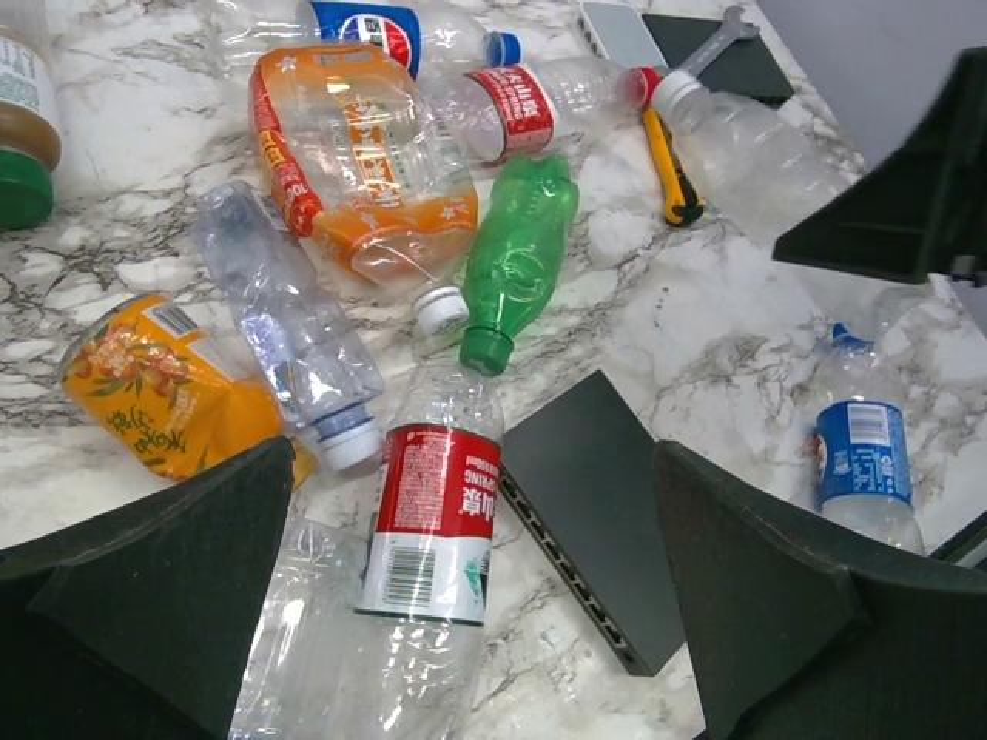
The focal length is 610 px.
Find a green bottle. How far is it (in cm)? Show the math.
Position in the image: (518, 247)
Edge pixels: (470, 250), (557, 274)
Apparent span = √((557 − 470)² + (274 − 250)²) = 90 px
Real span ≈ 5.8 cm
Depth = focal length × real span / apparent span = 610 × 5.8 / 90 = 39.3 cm
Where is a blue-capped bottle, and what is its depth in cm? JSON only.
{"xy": [865, 474], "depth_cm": 41.4}
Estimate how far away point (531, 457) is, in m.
0.357
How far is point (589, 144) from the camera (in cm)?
52.3
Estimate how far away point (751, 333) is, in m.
0.501
